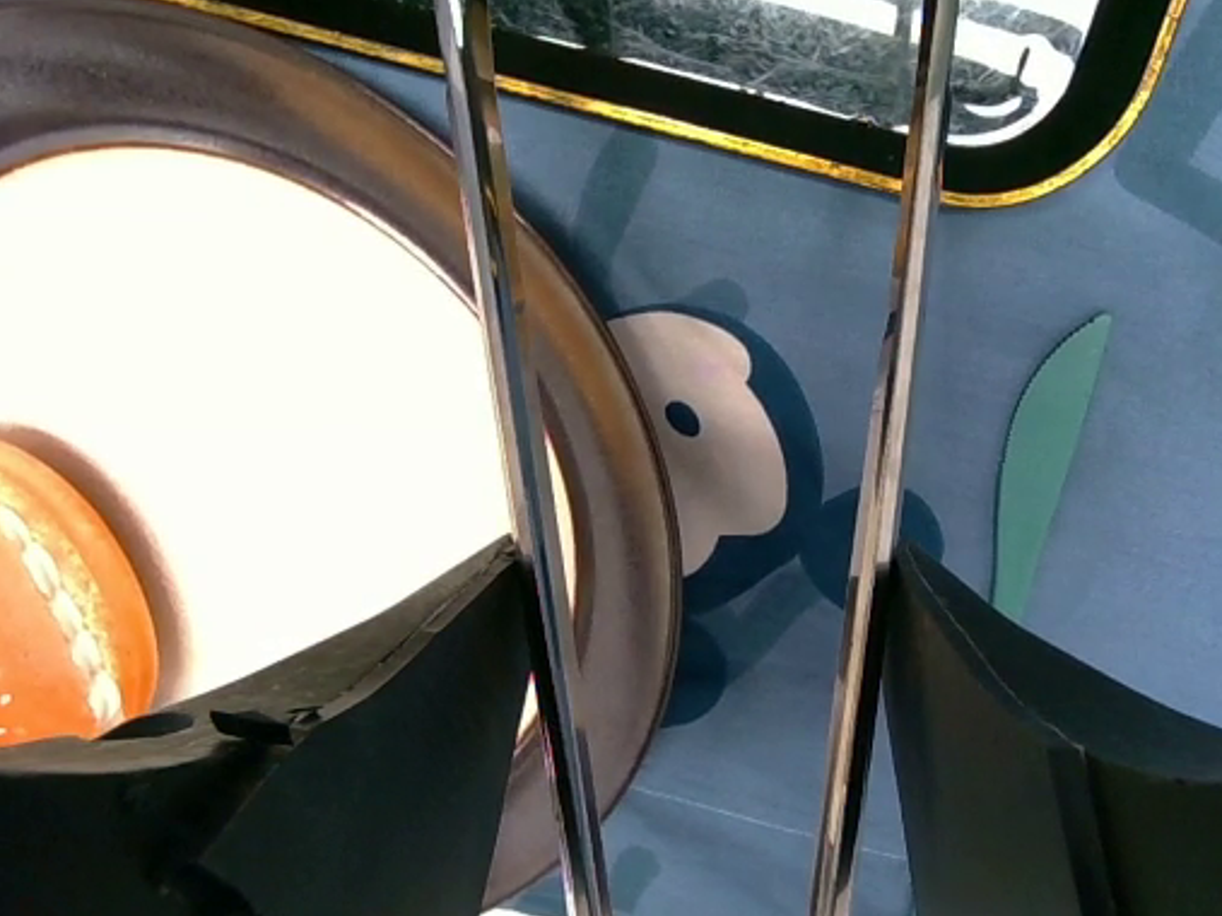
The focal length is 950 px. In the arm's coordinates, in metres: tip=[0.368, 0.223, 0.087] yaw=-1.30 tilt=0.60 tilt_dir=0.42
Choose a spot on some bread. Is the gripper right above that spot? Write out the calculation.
Bread: at (63, 620)
Spot straight below the gripper: (748, 445)
Error right in the picture ~ -0.149 m
Error up in the picture ~ -0.036 m
Picture right, in the arm's axes = (cos(yaw), sin(yaw)) = (cos(-1.30), sin(-1.30)) = (0.267, -0.964)
Picture up, in the arm's axes = (-sin(yaw), cos(yaw)) = (0.964, 0.267)
Move = error right * picture right + error up * picture up = -0.149 * (0.267, -0.964) + (-0.036) * (0.964, 0.267) = (-0.074, 0.134) m
New position = tip + move = (0.368, 0.223) + (-0.074, 0.134) = (0.294, 0.357) m
Distance to move = sqrt((-0.074)**2 + 0.134**2) = 0.153 m
Lined up (within 0.02 m)? 0.153 >= 0.02, so no
